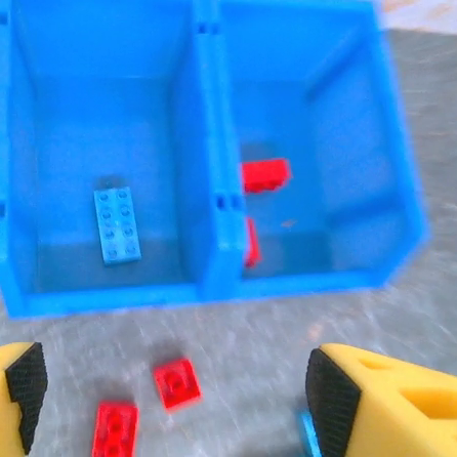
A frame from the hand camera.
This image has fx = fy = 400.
> Does moving the blue bin located at column 146, row 88 to the image centre require decreasing its x-coordinate?
No
> Could a hand that only just wraps around the blue bin located at column 146, row 88 manage to wrap around the light blue brick located at column 113, row 203?
Yes
> If a robot planned a grasp for the light blue brick located at column 113, row 203 assuming it was the size of the blue bin located at column 146, row 88, would it overestimate or underestimate the object's width?
Overestimate
